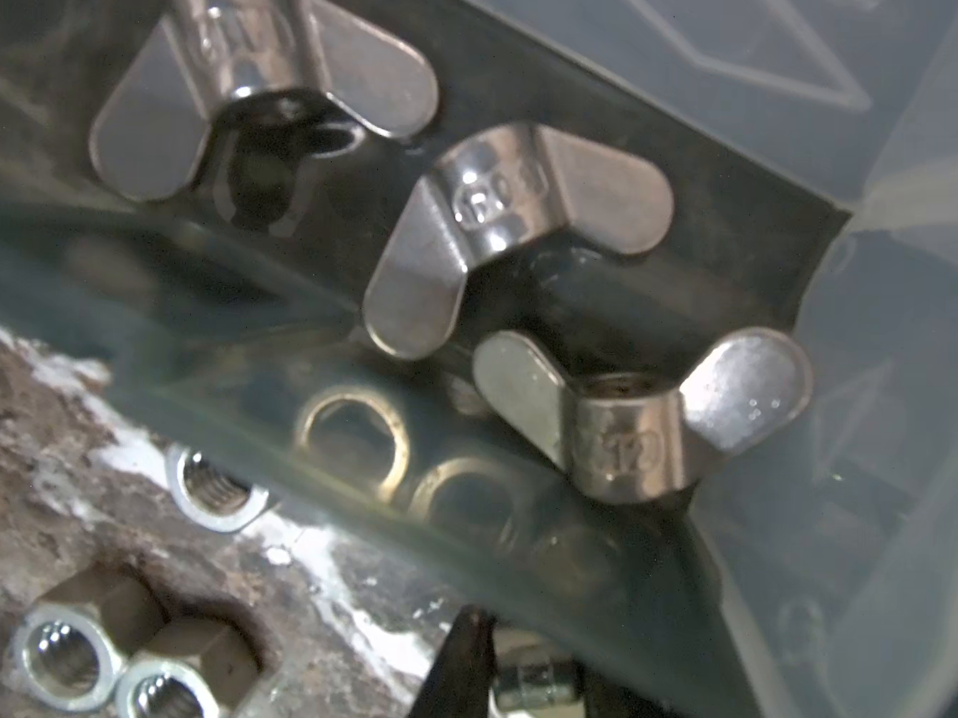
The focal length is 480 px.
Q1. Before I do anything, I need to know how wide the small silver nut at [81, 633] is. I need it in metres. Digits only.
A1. 0.023

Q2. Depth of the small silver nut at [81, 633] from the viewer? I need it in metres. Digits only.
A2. 0.107

